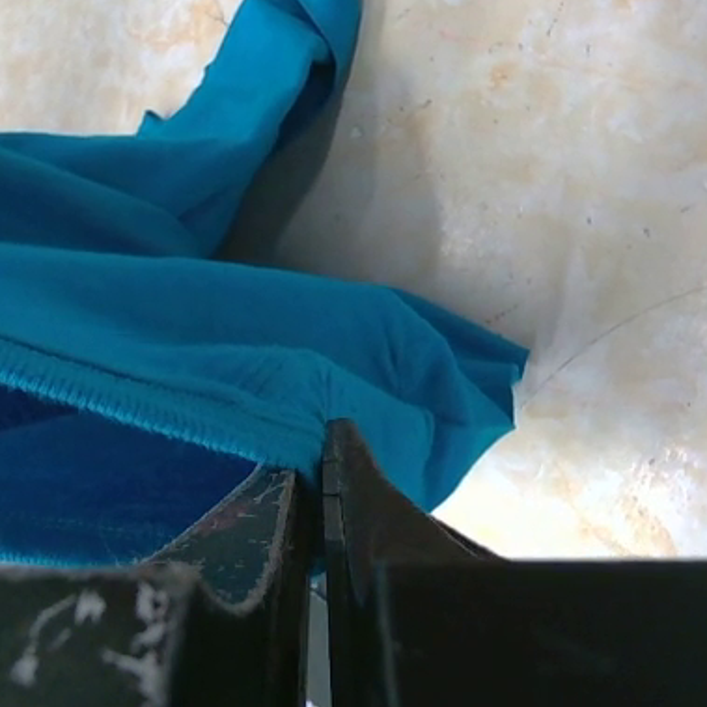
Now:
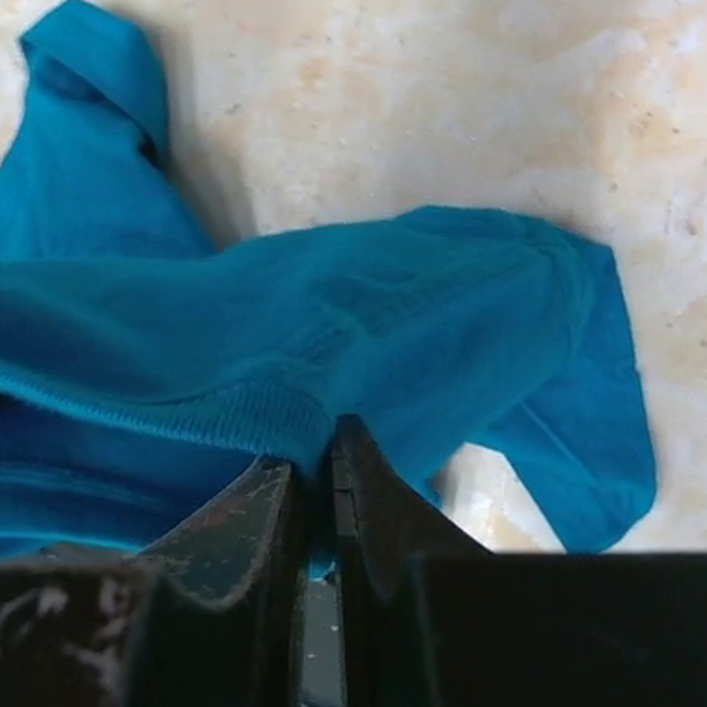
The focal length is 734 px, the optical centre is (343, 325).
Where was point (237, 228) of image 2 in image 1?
[412, 208]
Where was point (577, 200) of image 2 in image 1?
out of view
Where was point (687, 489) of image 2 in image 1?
out of view
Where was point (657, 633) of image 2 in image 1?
on the gripper
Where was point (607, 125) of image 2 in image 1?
out of view
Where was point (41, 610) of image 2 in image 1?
on the gripper
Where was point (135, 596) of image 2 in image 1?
on the gripper
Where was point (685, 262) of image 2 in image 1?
out of view
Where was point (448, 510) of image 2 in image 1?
on the gripper
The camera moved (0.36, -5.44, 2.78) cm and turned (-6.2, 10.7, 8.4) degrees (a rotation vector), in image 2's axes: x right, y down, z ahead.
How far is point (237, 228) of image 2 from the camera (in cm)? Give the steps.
Same point in image 1: (412, 208)
Lens distortion: small
With the camera's turn undone = (412, 208) rotated by (6.2, -10.7, -8.4) degrees = (251, 126)
Parallax in y = 126 − 228 = -102 px
Pixels from centre = 126 − 325 = -199 px
Depth = (focal length × move down − pixels from centre × move ahead) / parallax = (734 × (-5.44) − (-199) × 2.78) / (-102) = (-3992.96 − (-553.22)) / (-102) = -3439.74 / (-102) = 33.7 cm
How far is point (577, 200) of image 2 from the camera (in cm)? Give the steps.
Same point in image 1: out of view, so can't triangulate
Depth ≈ 27.1 cm
